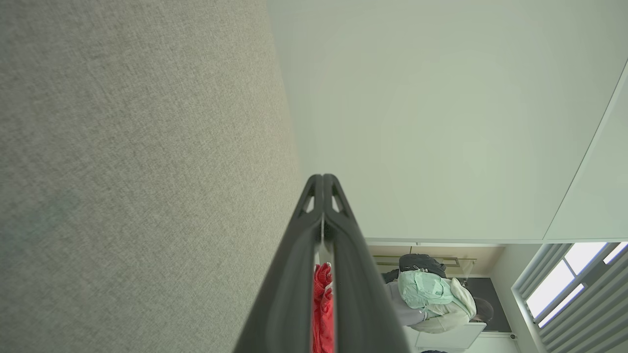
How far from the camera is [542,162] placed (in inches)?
26.39

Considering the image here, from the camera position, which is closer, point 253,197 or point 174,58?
point 174,58

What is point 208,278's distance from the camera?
0.194 m

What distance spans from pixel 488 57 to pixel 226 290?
702 millimetres

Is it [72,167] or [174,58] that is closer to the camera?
[72,167]

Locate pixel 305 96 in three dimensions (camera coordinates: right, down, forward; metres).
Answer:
(-0.022, -0.204, 0.677)

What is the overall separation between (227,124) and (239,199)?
0.072 meters

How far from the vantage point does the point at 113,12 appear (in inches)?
4.73

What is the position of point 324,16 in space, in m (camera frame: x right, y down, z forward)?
(0.026, -0.358, 0.562)

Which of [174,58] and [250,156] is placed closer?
[174,58]

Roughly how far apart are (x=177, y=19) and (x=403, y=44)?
0.545 metres

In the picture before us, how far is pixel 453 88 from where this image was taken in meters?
0.603

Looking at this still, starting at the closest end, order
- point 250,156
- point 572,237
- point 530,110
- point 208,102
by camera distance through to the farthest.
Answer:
point 208,102 → point 250,156 → point 530,110 → point 572,237

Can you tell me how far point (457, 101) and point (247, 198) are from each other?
612 millimetres

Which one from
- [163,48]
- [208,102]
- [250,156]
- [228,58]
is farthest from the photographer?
[250,156]

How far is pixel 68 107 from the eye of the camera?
4.12 inches

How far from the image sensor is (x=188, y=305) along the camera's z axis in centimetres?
17.6

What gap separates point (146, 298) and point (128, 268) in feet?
0.086

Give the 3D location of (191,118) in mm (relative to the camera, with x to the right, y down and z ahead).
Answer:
(-88, -36, 173)

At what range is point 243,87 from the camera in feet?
0.786

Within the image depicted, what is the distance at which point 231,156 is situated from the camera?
0.219 meters

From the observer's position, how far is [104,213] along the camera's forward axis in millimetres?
121

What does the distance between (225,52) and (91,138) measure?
136mm
